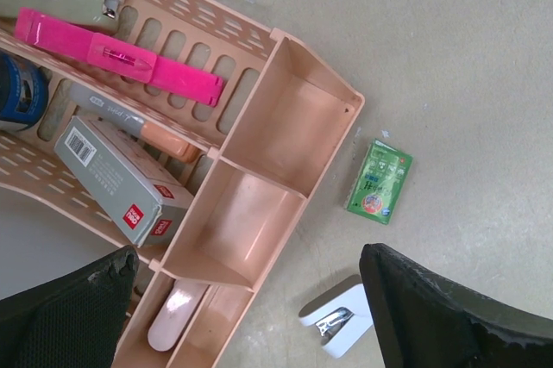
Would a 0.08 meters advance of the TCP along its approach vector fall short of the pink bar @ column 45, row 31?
Yes.

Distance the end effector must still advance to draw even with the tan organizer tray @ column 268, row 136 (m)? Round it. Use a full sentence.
Moving straight along its axis, the tool tip reaches the level of the tan organizer tray @ column 268, row 136 after 0.16 meters.

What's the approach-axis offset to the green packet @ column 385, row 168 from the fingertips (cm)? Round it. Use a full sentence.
In the pointing direction, the distance still to close between the jaws and the green packet @ column 385, row 168 is 12 centimeters.

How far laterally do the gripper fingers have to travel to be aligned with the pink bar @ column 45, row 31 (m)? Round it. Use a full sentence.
The arm's lateral step to align the jaws with the pink bar @ column 45, row 31 is 0.17 meters left.

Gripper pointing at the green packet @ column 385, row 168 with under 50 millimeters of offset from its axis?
No.

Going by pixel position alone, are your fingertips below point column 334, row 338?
No.

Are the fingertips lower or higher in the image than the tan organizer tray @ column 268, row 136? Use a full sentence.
The fingertips are lower in the image.

